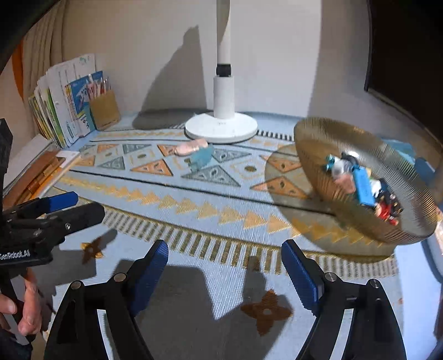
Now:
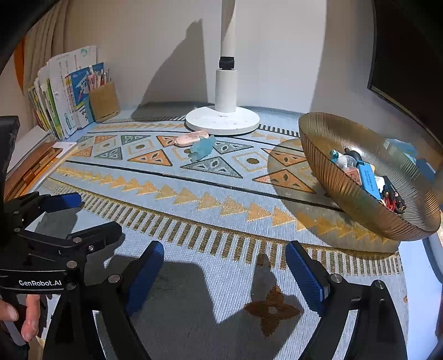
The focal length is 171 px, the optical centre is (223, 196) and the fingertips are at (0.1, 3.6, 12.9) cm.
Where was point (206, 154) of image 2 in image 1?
[206, 163]
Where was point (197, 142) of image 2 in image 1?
[196, 151]
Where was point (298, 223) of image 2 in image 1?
[294, 229]
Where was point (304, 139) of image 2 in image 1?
[299, 149]
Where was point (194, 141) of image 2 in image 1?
[193, 150]
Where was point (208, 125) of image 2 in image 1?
[207, 133]
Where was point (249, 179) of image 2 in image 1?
[247, 187]
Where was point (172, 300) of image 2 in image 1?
[175, 302]
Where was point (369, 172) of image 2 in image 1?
[364, 176]
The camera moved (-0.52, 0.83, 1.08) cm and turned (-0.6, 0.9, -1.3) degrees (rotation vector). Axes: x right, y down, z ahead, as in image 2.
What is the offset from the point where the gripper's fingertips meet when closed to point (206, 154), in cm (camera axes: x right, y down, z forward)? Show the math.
Same point in image 1: (206, 163)
Lens distortion: small
Corrected for the turn = (206, 163) rotated by (0.6, -0.9, 1.3) degrees = (204, 161)
Disparity in y = 161 - 154 = 7 px, too small to triangulate
Depth by eye ≈ 24.7 cm
Right of the camera = (x - centre x) · depth / focal length = (206 - 223) · 24.7 / 171 = -2.5 cm
Down from the camera = (y - centre y) · depth / focal length = (154 - 196) · 24.7 / 171 = -6.1 cm
Offset = (right, down, depth) - fingertips = (-2.5, -6.1, 24.7) - (0.1, 3.6, 12.9) = (-2.6, -9.7, 11.8) cm
Between the fingers? no
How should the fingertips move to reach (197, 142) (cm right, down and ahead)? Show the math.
Same point in image 1: (196, 151)
Lens distortion: small
Corrected for the turn = (196, 151) rotated by (0.6, -0.9, 1.3) degrees = (194, 148)
Disparity in y = 148 - 142 = 6 px, too small to triangulate
Depth by eye ≈ 26.8 cm
Right of the camera ≈ -4.2 cm
Down from the camera ≈ -8.8 cm
Offset = (right, down, depth) - fingertips = (-4.2, -8.8, 26.8) - (0.1, 3.6, 12.9) = (-4.3, -12.4, 13.9) cm
Between the fingers? no
